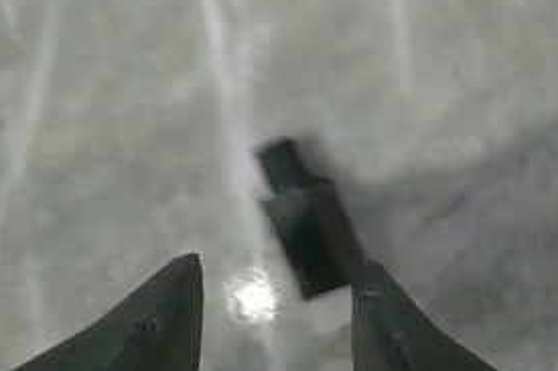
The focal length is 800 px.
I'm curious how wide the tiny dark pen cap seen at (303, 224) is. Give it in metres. The tiny dark pen cap seen at (303, 224): about 0.015 m.
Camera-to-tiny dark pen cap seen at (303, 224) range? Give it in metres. The tiny dark pen cap seen at (303, 224) sits about 0.166 m away.
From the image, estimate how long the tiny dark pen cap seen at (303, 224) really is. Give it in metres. It's 0.034 m long.
